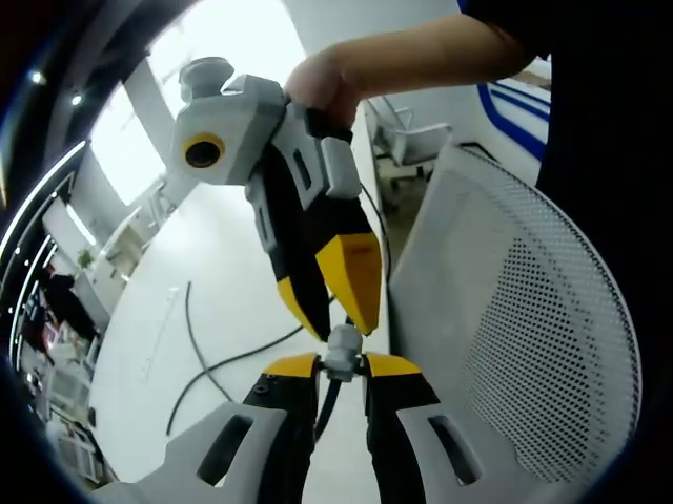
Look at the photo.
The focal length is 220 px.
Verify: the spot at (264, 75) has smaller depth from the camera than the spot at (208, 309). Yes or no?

No.

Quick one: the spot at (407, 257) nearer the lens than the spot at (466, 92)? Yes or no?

Yes.

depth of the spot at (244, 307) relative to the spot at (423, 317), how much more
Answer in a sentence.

The additional distance from the camera to the spot at (244, 307), beyond the spot at (423, 317), is 15.0 centimeters.

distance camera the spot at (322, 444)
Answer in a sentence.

The spot at (322, 444) appears at a camera distance of 20.5 centimeters.

